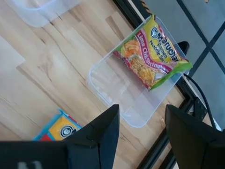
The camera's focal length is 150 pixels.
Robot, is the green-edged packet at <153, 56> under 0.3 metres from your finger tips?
yes

